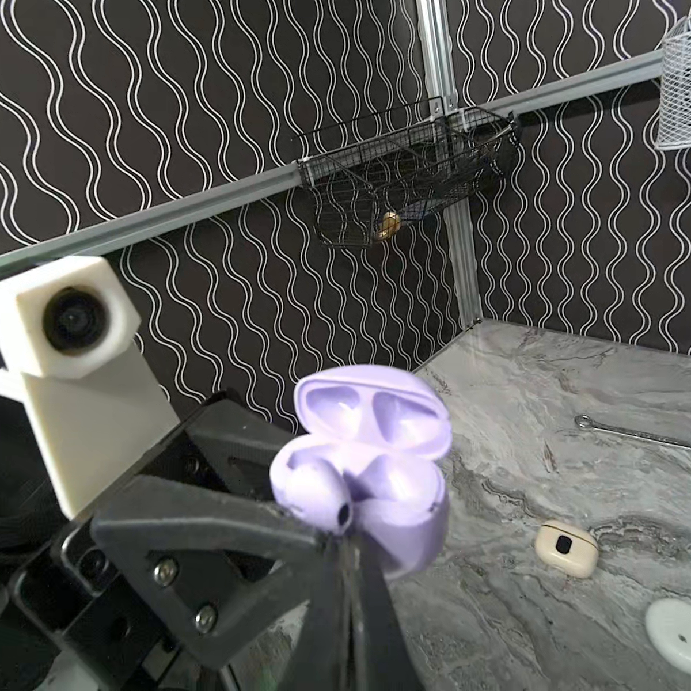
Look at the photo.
The pale lavender stemmed plastic earbud at (317, 493) is approximately 2 cm in width.
The pale lavender stemmed plastic earbud at (317, 493) lies at roughly 10 cm from the camera.
